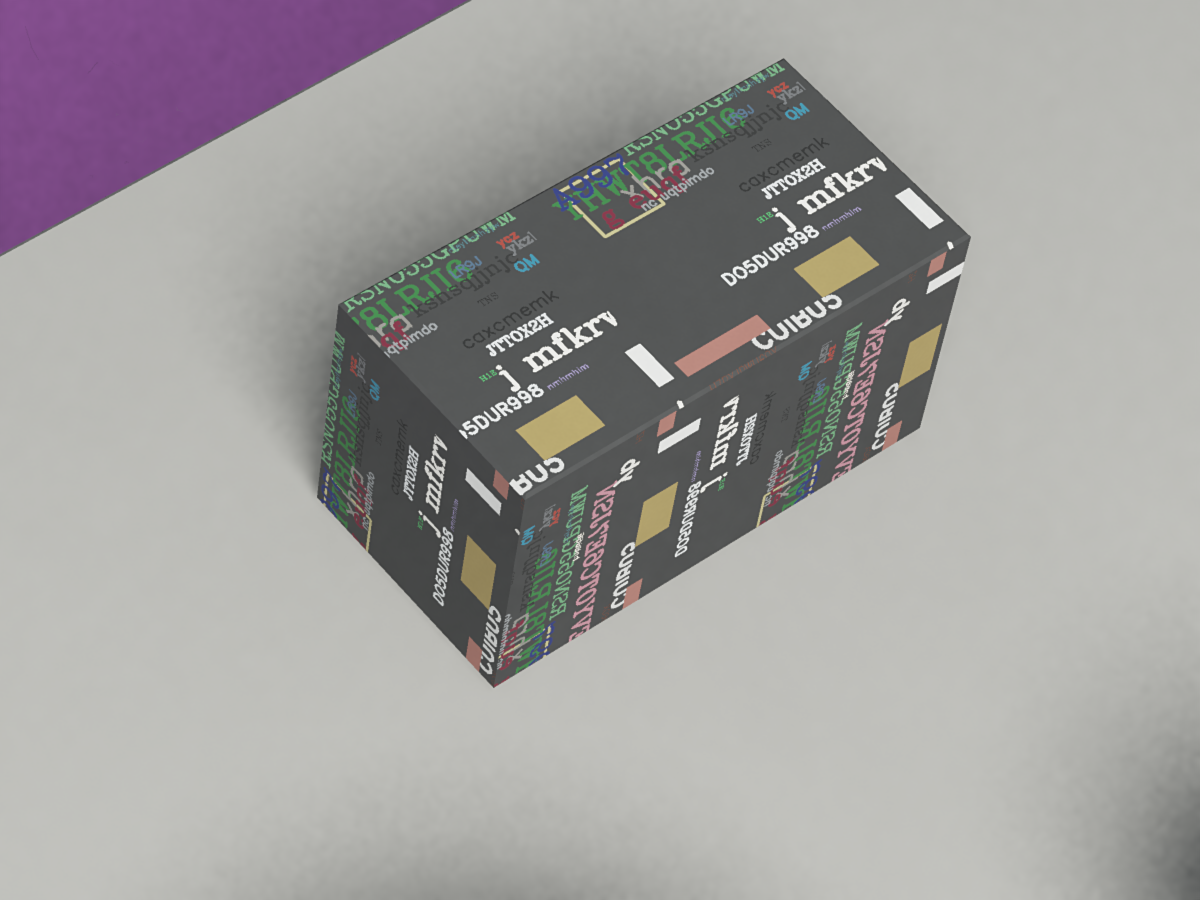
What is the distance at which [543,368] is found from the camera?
1.04 metres

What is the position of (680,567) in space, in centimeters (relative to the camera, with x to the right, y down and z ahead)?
(1.8, 2.7, 109.6)

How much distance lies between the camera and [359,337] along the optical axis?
1045 millimetres

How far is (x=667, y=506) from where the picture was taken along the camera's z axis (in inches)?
42.06

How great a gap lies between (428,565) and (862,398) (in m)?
0.11

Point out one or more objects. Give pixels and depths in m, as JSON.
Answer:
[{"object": "box", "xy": [636, 368], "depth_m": 1.043}]

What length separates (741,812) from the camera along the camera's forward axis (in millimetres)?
1061

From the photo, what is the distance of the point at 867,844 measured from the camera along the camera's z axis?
3.477 feet

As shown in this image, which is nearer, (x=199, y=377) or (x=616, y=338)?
(x=616, y=338)

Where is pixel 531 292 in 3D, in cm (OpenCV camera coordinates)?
(-1.5, -3.4, 105.2)

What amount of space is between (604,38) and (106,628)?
0.716 feet

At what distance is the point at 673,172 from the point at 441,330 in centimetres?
7.1

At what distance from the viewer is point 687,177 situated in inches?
42.43

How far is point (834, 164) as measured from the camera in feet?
3.56

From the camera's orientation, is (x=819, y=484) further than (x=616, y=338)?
Yes

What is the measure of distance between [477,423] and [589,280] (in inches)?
1.89

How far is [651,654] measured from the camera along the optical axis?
1085 millimetres
